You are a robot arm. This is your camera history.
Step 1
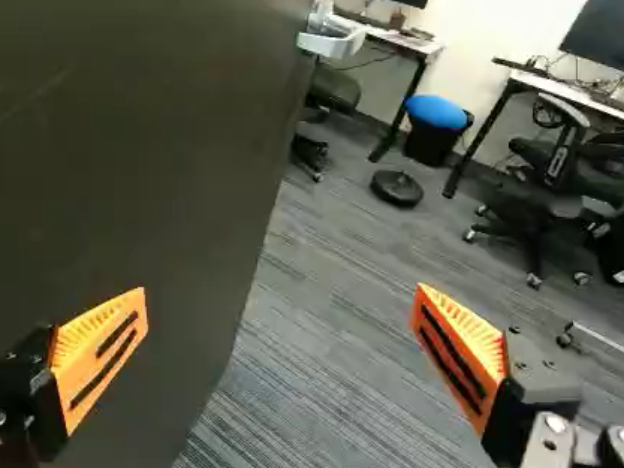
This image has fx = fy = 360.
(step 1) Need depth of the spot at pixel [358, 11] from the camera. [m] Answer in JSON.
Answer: {"estimate_m": 2.55}
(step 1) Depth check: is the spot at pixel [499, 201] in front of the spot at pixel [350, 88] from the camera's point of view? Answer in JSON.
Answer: {"estimate": false}
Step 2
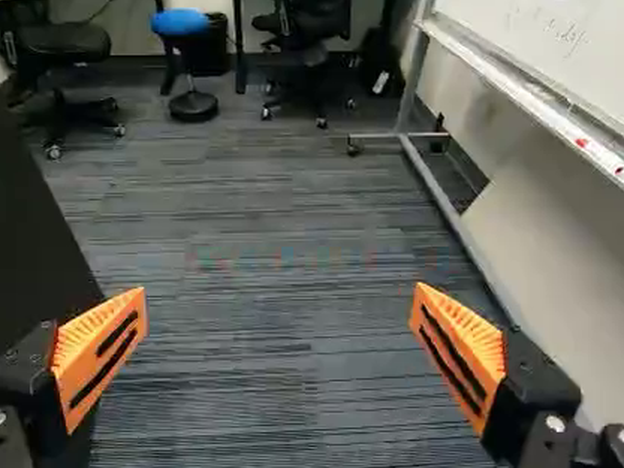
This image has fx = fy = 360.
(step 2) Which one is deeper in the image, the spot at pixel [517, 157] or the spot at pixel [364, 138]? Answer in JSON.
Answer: {"estimate": "spot at pixel [364, 138]"}
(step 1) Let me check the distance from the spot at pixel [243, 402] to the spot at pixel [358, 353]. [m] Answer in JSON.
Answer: {"estimate_m": 0.44}
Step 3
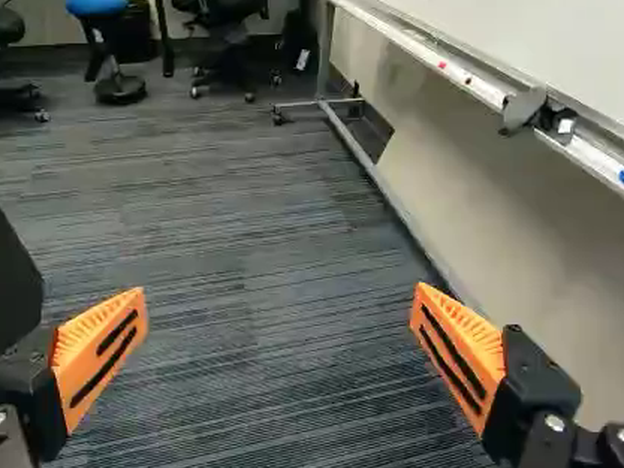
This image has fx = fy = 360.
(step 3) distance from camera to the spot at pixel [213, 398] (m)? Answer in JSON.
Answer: {"estimate_m": 0.93}
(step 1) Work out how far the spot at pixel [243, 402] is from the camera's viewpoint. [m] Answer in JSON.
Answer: {"estimate_m": 1.03}
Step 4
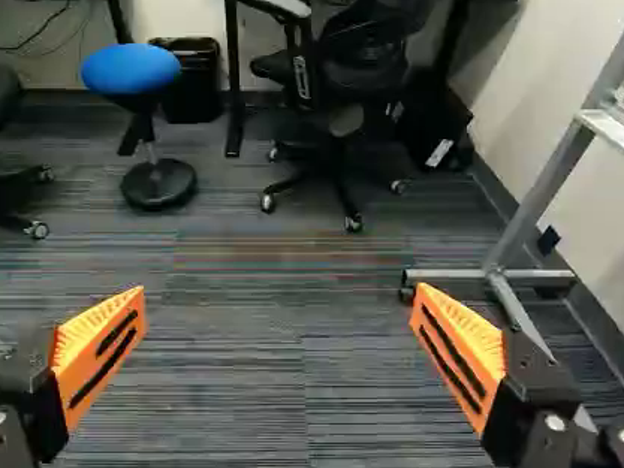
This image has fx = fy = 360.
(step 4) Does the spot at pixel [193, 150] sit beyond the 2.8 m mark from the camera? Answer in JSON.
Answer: {"estimate": false}
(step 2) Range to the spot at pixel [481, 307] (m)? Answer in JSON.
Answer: {"estimate_m": 1.30}
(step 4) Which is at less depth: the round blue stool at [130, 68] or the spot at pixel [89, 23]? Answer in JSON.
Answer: {"estimate": "round blue stool at [130, 68]"}
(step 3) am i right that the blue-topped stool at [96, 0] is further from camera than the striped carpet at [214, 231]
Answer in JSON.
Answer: {"estimate": true}
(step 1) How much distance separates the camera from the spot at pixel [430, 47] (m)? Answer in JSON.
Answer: {"estimate_m": 2.21}
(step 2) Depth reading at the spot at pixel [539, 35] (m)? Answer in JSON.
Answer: {"estimate_m": 0.98}
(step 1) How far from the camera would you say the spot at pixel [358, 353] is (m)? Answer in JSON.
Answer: {"estimate_m": 1.29}
